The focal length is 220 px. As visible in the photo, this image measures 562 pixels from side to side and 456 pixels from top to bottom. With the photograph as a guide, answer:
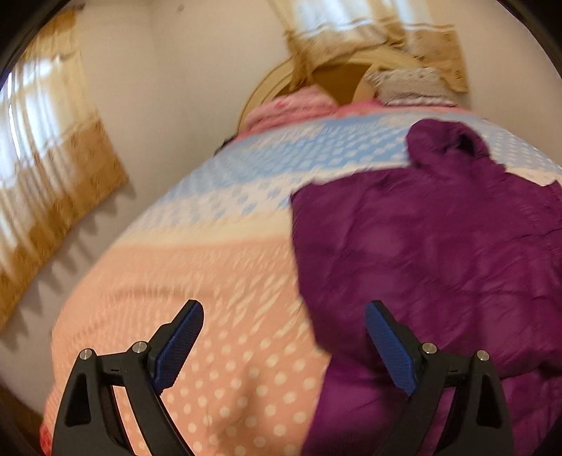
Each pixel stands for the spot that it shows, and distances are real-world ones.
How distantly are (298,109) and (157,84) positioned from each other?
1.408 meters

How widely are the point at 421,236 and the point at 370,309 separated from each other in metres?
0.138

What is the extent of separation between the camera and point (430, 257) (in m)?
0.170

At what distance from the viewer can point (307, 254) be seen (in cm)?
21.8

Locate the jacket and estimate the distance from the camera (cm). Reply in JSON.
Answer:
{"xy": [439, 263], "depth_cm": 16.3}

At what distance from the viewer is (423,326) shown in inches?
4.93

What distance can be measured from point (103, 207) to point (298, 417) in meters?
1.618

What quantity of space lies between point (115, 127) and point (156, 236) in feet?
4.605

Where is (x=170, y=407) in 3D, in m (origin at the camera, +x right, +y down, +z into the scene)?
(-0.106, 0.157, 0.136)

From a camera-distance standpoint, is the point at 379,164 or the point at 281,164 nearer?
the point at 379,164

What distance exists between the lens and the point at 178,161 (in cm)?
173.8

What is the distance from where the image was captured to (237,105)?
1.621 metres

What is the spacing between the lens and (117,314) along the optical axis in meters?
0.263

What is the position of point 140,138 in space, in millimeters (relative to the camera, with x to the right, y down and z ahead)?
(-1146, -827, 1311)

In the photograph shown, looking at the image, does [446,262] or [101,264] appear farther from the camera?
[101,264]

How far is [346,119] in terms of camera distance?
0.879 meters

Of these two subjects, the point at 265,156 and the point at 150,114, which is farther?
the point at 150,114

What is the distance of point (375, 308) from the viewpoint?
97mm
